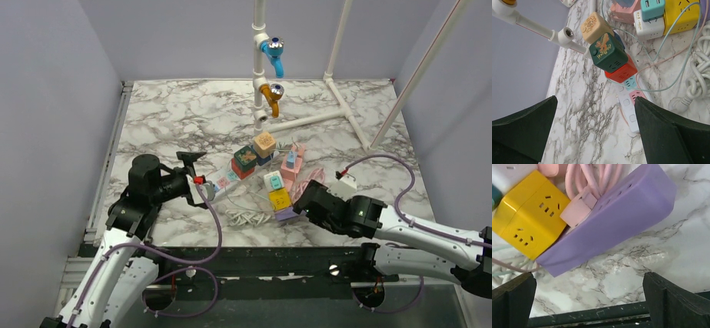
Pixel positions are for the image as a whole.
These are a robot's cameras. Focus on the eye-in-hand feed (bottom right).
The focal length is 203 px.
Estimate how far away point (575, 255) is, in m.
0.201
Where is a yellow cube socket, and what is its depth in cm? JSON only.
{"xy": [529, 214], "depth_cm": 18.2}
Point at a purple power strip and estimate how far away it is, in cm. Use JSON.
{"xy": [629, 204], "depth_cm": 14.7}
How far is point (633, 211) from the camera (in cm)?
15.0
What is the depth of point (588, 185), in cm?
20.2
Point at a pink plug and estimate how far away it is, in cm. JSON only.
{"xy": [578, 209], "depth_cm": 19.5}
